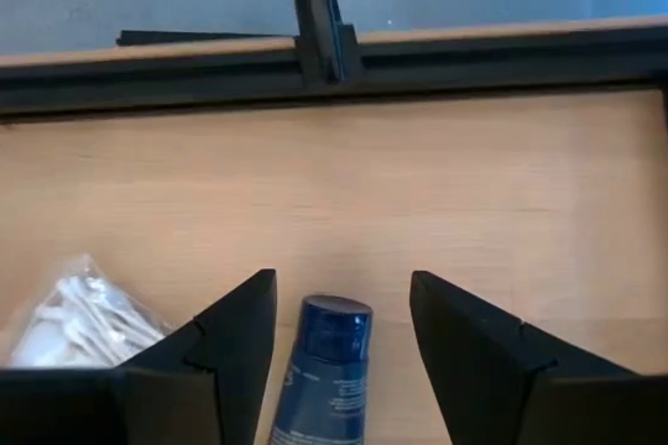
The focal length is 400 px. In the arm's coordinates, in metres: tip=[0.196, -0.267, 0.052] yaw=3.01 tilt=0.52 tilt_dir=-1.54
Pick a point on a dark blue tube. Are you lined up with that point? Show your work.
Dark blue tube: at (330, 372)
Going straight down, the gripper lands at: (347, 287)
Error right in the image ≈ -0.006 m
Error up in the image ≈ -0.030 m
Image right, in the arm's axes = (cos(yaw), sin(yaw)) = (cos(3.01), sin(3.01)) = (-0.991, 0.131)
Image up, in the arm's axes = (-sin(yaw), cos(yaw)) = (-0.131, -0.991)
Move = error right * image right + error up * image up = -0.006 * (-0.991, 0.131) + (-0.030) * (-0.131, -0.991) = (0.010, 0.029) m
Target = tip + move = (0.196, -0.267) + (0.010, 0.029) = (0.206, -0.238) m
Length of the move = sqrt(0.010^2 + 0.029^2) = 0.031 m
Lined up (within 0.02 m)? 0.031 >= 0.02, so no
